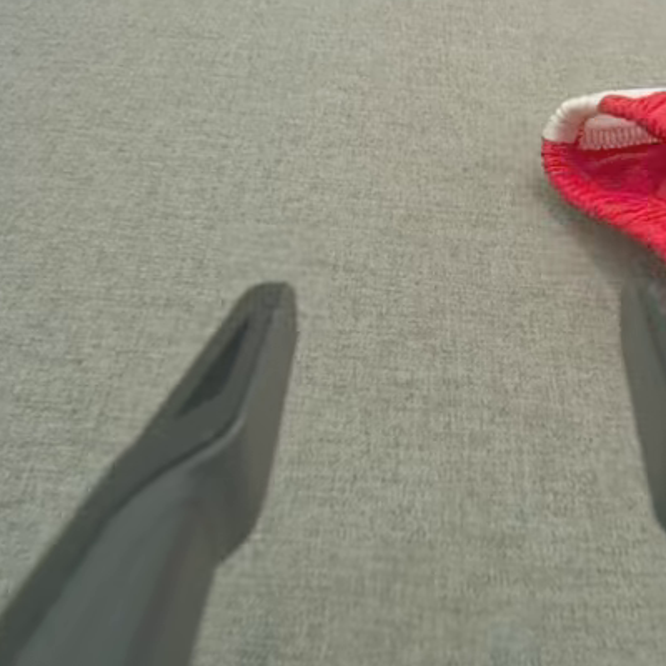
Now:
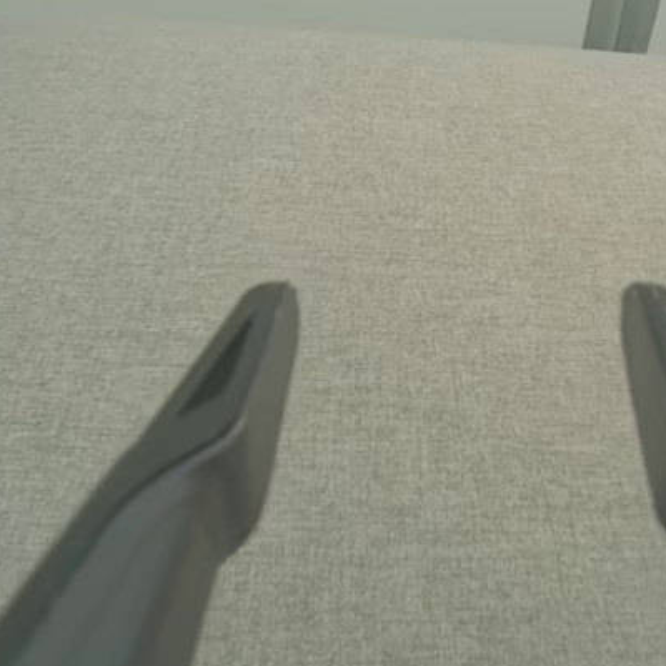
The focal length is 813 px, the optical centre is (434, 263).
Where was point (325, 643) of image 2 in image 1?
out of view
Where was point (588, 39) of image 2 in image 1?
out of view
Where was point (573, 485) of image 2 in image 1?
out of view
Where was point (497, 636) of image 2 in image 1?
out of view
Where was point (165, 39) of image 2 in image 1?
out of view
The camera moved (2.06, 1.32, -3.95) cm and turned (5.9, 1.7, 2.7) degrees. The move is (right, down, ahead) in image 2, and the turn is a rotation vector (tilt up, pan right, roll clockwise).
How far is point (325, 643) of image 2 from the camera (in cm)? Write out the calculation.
In image 1: out of view, so can't triangulate
Depth by eye: about 18.0 cm
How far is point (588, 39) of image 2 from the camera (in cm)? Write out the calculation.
In image 1: out of view, so can't triangulate
Depth by eye: about 78.5 cm
